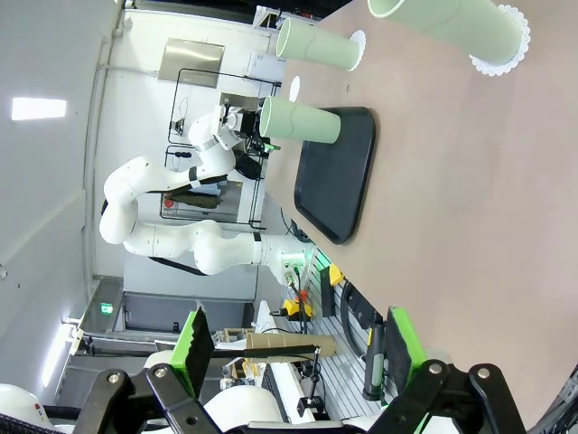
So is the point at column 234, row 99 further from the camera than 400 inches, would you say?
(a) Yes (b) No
(b) No
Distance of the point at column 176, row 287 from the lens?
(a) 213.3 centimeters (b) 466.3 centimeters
(b) 466.3 centimeters
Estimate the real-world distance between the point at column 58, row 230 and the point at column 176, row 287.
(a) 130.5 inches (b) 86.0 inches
(b) 86.0 inches
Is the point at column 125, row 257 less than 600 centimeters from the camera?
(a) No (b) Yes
(b) Yes
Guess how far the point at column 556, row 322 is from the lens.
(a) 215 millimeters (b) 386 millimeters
(a) 215 millimeters
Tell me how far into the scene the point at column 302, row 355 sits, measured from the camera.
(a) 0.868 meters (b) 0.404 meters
(a) 0.868 meters
